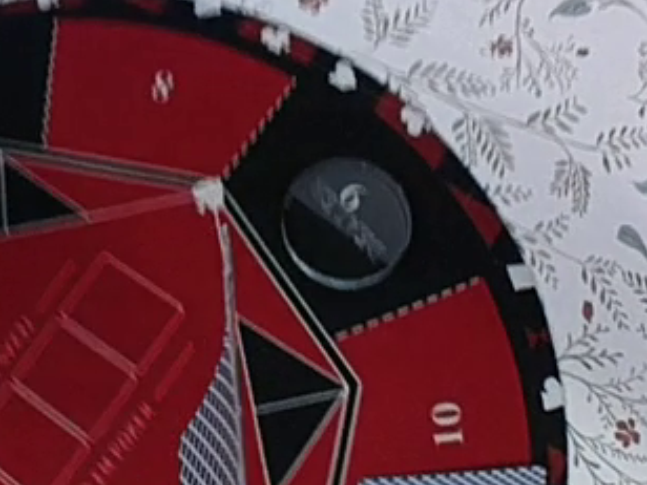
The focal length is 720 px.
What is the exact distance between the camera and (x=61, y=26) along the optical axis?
13.93 inches

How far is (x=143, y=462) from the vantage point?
292mm

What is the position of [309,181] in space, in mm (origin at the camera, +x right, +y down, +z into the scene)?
(-6, -29, 337)

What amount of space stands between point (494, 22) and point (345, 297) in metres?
0.182

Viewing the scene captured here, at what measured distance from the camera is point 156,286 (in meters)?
0.317

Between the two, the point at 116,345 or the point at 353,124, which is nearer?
the point at 116,345

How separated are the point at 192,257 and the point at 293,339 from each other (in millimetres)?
59

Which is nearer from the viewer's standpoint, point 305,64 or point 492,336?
point 492,336

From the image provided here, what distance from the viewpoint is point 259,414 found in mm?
304

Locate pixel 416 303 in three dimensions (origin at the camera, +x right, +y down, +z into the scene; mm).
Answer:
(43, 28, 327)

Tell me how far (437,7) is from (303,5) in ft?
0.248

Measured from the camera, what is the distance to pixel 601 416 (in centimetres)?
32.2

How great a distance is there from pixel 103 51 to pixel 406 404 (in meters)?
0.231

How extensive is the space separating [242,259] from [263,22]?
0.428 ft

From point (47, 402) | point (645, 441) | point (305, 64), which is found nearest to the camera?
point (47, 402)

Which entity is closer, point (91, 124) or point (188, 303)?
point (188, 303)

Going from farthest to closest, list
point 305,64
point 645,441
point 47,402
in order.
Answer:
point 305,64 → point 645,441 → point 47,402

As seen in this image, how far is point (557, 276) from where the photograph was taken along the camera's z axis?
0.342 m

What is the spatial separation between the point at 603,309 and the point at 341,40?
193 millimetres

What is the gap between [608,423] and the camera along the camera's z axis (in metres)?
0.322

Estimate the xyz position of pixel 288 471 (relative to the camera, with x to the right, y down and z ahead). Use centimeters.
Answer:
(-1.4, 9.8, 29.8)

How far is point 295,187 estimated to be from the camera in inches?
13.21

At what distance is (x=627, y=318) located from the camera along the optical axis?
339mm
